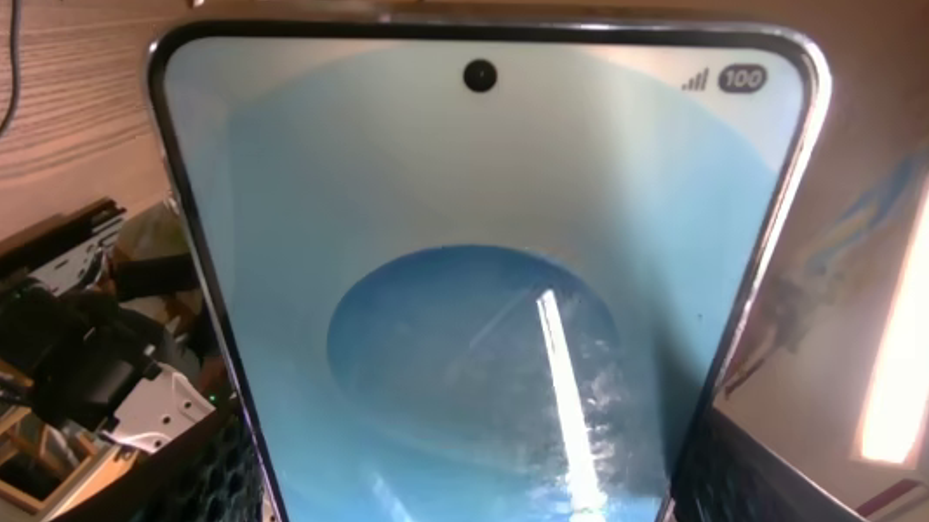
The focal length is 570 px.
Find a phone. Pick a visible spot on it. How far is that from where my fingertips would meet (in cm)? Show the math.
Where the fingertips would meet: pixel (465, 428), depth ≈ 9.5 cm
Phone: pixel (487, 181), depth ≈ 6.6 cm
Ahead = object depth − fingertip depth = 6.6 − 9.5 = -2.9 cm
Right of the fingertips ≈ 0.3 cm
Down from the fingertips ≈ -3.9 cm
Total distance = √(ahead² + right² + down²) = √((-2.9)² + 0.3² + (-3.9)²) = 4.9 cm
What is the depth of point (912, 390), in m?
1.629
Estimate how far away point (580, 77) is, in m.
0.061
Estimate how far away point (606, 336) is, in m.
0.076
